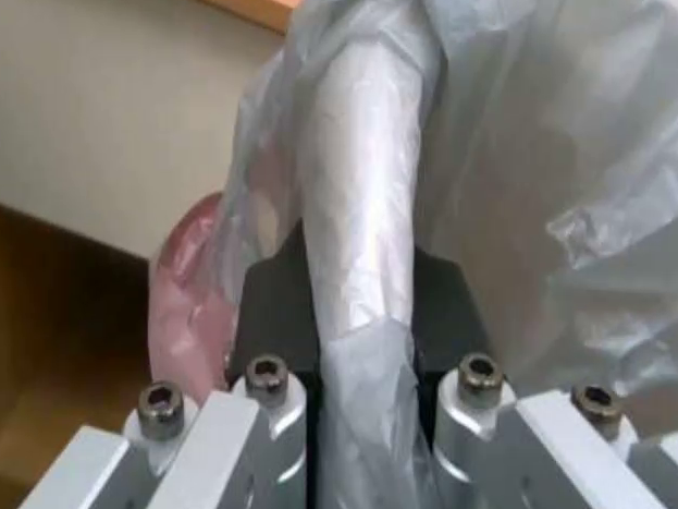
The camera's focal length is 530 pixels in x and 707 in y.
Prompt: Of point (301, 371) and point (574, 473), which lies nearer to the camera? Tell me briefly.
Response: Should be point (574, 473).

Prompt: Can you tell how far point (295, 472) is from the camera? Tell me briefly.
Response: 0.094 meters.

Prompt: how far away is point (295, 472) from point (125, 87)
Tell me briefly.
Response: Roughly 0.298 meters.

Prompt: Which one is more distant from the lens: point (553, 431) or point (90, 200)? Tell me briefly.
Response: Point (90, 200), by depth.

Prompt: Could you check which is nearer to the camera, point (459, 394) or point (125, 87)? Tell me briefly.
Response: Looks like point (459, 394).

